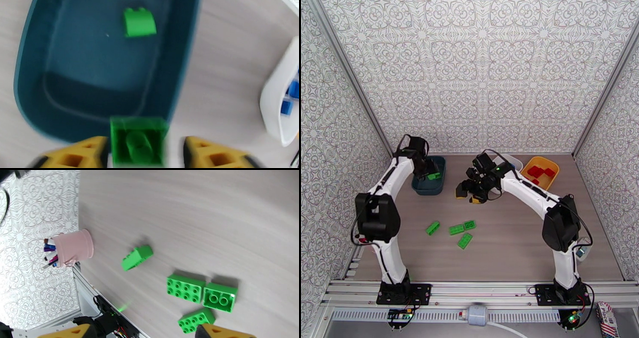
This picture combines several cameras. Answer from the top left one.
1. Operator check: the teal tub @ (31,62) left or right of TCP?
left
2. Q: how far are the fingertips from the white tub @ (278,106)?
26.0 cm
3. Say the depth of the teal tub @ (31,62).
16.5 cm
